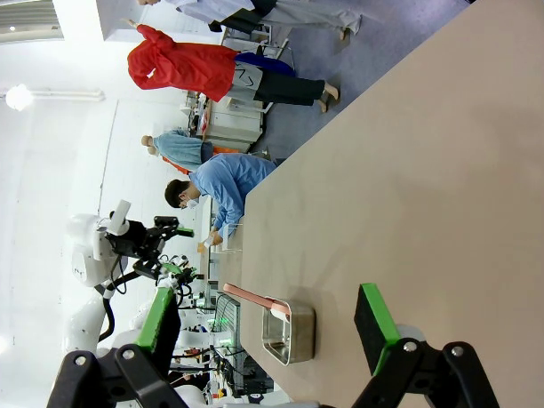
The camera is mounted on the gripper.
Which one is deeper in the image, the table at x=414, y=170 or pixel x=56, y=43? Pixel x=56, y=43.
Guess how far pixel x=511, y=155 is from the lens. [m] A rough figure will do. 0.24 meters from the camera.
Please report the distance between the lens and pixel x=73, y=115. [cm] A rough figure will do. About 374 centimeters from the camera.
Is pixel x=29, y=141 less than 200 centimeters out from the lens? No
